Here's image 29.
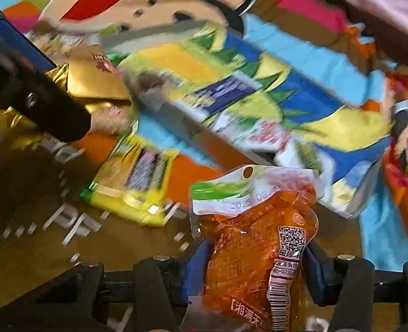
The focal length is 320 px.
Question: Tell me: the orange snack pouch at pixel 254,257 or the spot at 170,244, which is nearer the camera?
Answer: the orange snack pouch at pixel 254,257

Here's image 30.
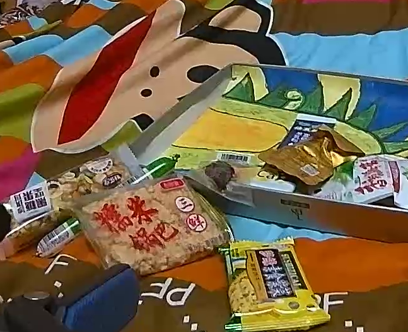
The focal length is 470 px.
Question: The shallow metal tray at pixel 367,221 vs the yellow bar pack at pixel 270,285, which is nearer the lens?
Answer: the yellow bar pack

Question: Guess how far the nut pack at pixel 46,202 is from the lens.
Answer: 371mm

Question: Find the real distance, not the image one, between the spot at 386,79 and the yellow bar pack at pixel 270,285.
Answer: 343mm

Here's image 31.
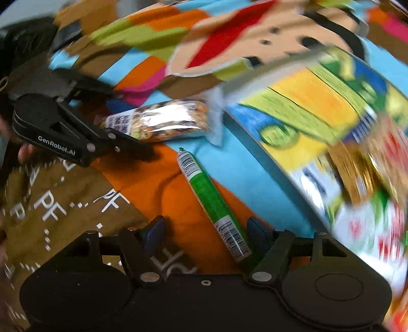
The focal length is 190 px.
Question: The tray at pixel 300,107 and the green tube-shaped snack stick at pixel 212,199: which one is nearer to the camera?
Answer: the green tube-shaped snack stick

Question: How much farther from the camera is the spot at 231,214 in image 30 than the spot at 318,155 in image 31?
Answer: 230mm

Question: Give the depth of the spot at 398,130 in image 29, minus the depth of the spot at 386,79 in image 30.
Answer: -79mm

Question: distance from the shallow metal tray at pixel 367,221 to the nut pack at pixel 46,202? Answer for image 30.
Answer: 253mm

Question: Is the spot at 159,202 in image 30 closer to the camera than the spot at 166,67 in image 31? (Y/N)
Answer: N

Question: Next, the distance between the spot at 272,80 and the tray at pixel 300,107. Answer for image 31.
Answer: 61mm

